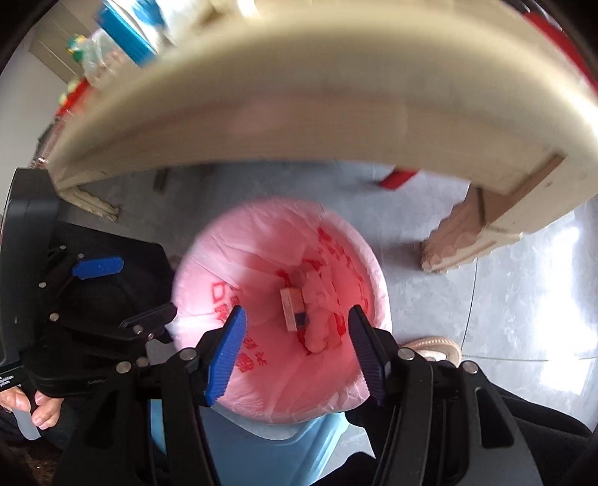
Query: What is the depth value of the carved wooden leg seen at (460, 239)? I need it in inches. Number only.
Result: 9.7
Query: Let me know the depth of point (335, 265). I need it in inches. Number only.
Result: 13.8
Query: Estimate the camera's range to point (330, 428). I need it in inches. Number only.
Result: 13.5
